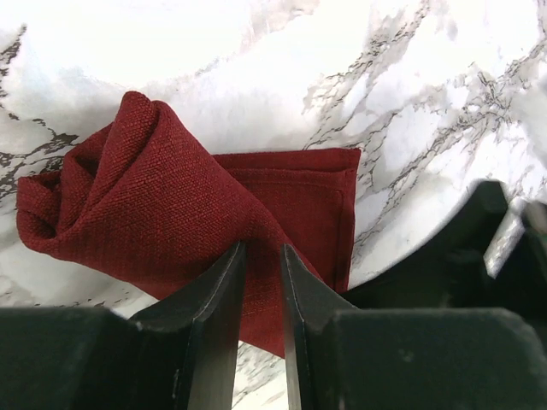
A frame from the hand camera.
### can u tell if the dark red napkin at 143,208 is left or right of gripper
left

